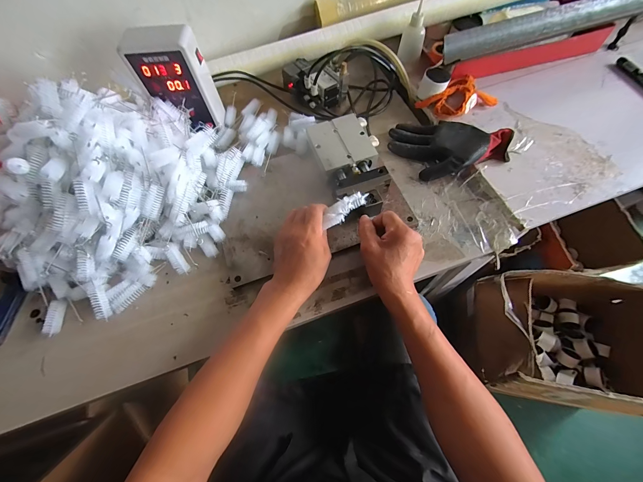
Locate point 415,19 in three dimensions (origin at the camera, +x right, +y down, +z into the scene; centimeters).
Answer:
(18.1, -42.9, 54.4)

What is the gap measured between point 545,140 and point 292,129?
18.70 inches

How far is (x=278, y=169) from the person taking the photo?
20.95 inches

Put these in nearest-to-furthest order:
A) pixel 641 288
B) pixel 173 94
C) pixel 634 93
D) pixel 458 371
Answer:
pixel 458 371 → pixel 173 94 → pixel 634 93 → pixel 641 288

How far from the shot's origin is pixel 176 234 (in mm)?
455

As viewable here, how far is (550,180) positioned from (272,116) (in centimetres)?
53.2

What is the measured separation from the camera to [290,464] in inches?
18.12

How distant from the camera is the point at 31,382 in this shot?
403 mm

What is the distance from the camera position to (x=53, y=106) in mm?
380

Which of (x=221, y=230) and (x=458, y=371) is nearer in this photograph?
(x=458, y=371)

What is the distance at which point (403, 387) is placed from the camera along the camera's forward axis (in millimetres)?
478

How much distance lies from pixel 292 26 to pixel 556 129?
1.965 ft

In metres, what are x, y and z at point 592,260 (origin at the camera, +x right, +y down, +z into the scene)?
(1.012, 0.073, 1.053)

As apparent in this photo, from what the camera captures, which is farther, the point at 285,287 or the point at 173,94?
the point at 173,94

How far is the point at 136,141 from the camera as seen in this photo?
0.416 meters

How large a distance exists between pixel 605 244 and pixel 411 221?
1015 mm

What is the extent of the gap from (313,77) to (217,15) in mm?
253

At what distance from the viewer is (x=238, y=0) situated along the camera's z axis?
58.1cm

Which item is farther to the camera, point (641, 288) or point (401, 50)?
point (641, 288)

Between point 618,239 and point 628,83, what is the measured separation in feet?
2.048

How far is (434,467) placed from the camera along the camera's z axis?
41.6 cm

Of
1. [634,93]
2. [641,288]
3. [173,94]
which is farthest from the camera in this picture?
[641,288]

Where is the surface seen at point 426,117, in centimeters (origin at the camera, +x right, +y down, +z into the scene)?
(21.6, -25.3, 57.6)
